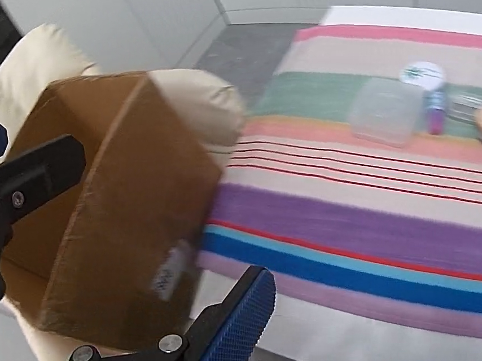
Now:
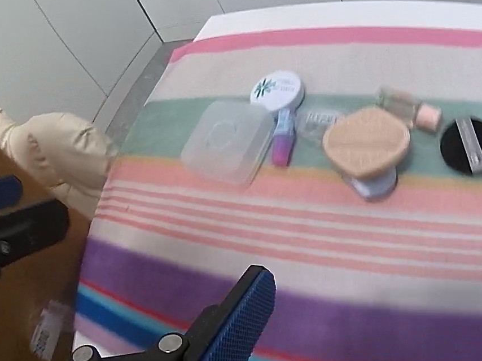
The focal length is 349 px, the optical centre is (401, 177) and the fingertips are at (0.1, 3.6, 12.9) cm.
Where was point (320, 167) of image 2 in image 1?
[466, 137]
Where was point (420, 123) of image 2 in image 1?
out of view
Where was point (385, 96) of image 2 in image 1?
out of view
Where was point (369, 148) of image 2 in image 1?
out of view
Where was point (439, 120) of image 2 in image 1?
out of view
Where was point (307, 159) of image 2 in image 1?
[453, 130]
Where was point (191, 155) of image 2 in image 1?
[356, 119]
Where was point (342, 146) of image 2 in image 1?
out of view
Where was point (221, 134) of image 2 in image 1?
[384, 104]
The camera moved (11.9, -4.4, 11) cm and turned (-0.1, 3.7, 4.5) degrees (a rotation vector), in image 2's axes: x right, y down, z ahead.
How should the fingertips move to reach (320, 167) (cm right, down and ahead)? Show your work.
Match in image 1: (466, 137)
Lens distortion: small
Corrected for the turn = (466, 137) rotated by (0.1, -3.7, -4.5) degrees = (440, 133)
Shift in x = 440 - 320 = 120 px
Pixels from centre = 440 - 401 = 39 px
Depth = (focal length · move right - pixels from centre · move ahead) / shift = (349 · 11.9 - 39 · 11) / 120 = (4153.1 - 429) / 120 = 3724.1 / 120 = 31.0 cm
Right of the camera = (x - centre x) · depth / focal length = (320 - 401) · 31.0 / 349 = -7.2 cm
Down from the camera = (y - centre y) · depth / focal length = (167 - 177) · 31.0 / 349 = -0.9 cm
From the fingertips = (right, down, depth) - fingertips = (-7.2, -0.9, 31.0) - (0.1, 3.6, 12.9) = (-7.3, -4.5, 18.1) cm
Between the fingers? no
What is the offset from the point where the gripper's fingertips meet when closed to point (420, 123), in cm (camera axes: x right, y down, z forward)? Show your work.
Match in image 1: out of view, so can't triangulate
Depth ≈ 30.0 cm
Right of the camera = (x - centre x) · depth / focal length = (420 - 401) · 30.0 / 349 = 1.6 cm
Down from the camera = (y - centre y) · depth / focal length = (123 - 177) · 30.0 / 349 = -4.6 cm
From the fingertips = (right, down, depth) - fingertips = (1.6, -4.6, 30.0) - (0.1, 3.6, 12.9) = (1.5, -8.2, 17.1) cm
Between the fingers? no
